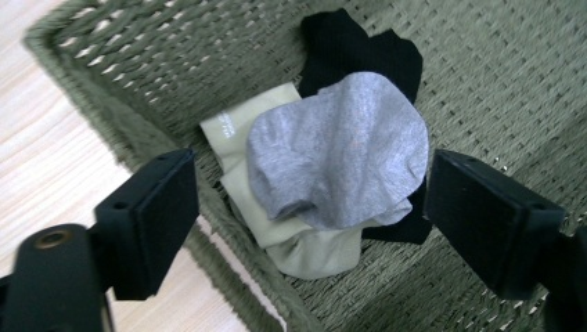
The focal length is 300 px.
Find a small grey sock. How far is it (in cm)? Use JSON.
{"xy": [337, 155], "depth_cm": 17.0}
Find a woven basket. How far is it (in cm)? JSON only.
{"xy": [154, 61], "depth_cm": 18.5}
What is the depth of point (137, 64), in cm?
17.7
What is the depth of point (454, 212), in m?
0.090
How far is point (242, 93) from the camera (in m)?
0.239
